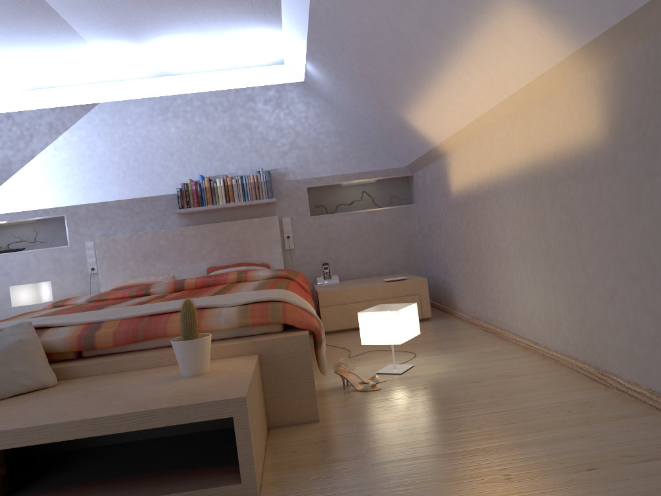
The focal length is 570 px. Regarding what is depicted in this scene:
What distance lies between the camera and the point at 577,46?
2113 mm

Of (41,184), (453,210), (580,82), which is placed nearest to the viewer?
(580,82)

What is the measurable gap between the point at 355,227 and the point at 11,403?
12.3 feet

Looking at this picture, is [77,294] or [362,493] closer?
[362,493]

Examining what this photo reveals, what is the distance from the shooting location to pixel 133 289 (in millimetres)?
4167

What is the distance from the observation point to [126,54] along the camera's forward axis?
4566mm

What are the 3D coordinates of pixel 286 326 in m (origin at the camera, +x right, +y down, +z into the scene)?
(-0.20, 0.35, 2.58)

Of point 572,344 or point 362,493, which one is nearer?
point 362,493

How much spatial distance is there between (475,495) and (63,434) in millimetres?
1153

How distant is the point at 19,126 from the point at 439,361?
4.32 m

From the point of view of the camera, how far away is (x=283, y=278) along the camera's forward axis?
13.8ft

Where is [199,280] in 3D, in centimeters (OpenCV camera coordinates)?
(-95, 24, 417)

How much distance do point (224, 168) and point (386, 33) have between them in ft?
8.20

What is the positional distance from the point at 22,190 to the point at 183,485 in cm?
436

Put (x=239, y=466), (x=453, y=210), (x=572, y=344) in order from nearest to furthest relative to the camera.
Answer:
(x=239, y=466) → (x=572, y=344) → (x=453, y=210)

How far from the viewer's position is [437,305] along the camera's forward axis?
498cm

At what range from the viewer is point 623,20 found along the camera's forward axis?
184 centimetres

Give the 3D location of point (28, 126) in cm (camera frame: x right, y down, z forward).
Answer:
(-272, -110, 516)

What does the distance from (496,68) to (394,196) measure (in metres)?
2.86

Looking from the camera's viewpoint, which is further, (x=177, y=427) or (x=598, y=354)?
(x=598, y=354)

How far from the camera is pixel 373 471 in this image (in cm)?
177

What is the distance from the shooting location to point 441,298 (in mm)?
4894

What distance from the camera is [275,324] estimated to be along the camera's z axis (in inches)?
95.8
